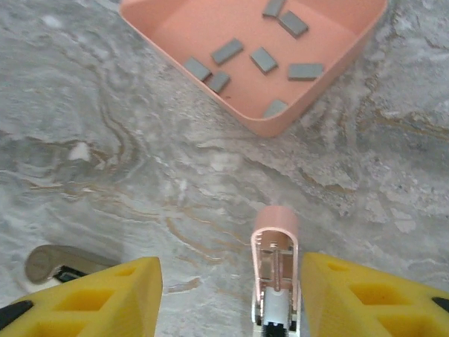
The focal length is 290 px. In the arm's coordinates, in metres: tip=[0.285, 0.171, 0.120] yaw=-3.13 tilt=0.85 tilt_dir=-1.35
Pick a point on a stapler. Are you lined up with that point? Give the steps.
Stapler: pixel (276, 289)
Spot straight below the gripper: (260, 271)
Offset right in the image ≈ 0.007 m
Offset up in the image ≈ -0.010 m
Image right, in the arm's axes = (cos(yaw), sin(yaw)) = (cos(-3.13), sin(-3.13)) = (-1.000, -0.012)
Image up, in the arm's axes = (-sin(yaw), cos(yaw)) = (0.012, -1.000)
Move = offset right × image right + offset up × image up = 0.007 × (-1.000, -0.012) + (-0.010) × (0.012, -1.000) = (-0.007, 0.010) m
Goal = tip + move = (0.285, 0.171) + (-0.007, 0.010) = (0.278, 0.181) m
Length of the move = √((-0.007)² + 0.010²) = 0.012 m
Lined up (within 0.02 m)? 0.012 < 0.02, so yes
